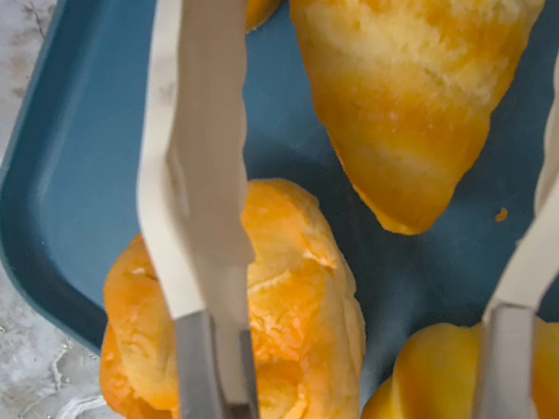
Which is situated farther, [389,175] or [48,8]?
[48,8]

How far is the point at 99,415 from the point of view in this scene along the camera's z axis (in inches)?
8.12

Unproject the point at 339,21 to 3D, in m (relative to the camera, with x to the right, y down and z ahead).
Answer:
(0.015, -0.039, 0.114)

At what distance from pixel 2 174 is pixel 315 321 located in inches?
5.22

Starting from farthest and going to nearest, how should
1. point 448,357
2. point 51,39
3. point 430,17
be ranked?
point 51,39, point 448,357, point 430,17

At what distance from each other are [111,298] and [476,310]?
114 mm

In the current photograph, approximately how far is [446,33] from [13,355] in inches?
8.17

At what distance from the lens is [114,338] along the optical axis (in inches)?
5.80

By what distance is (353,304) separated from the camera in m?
0.140

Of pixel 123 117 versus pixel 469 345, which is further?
pixel 123 117

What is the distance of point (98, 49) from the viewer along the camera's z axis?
190 millimetres

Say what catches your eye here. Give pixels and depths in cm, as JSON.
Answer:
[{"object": "croissant", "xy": [418, 27], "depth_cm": 10.7}]

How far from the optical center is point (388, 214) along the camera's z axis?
128 mm

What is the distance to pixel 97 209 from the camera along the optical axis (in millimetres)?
195

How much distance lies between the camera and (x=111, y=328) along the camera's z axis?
0.491 ft

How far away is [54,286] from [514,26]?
182 millimetres

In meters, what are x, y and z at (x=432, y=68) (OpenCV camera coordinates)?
(0.036, -0.030, 0.111)

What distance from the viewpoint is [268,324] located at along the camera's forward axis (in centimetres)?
13.0
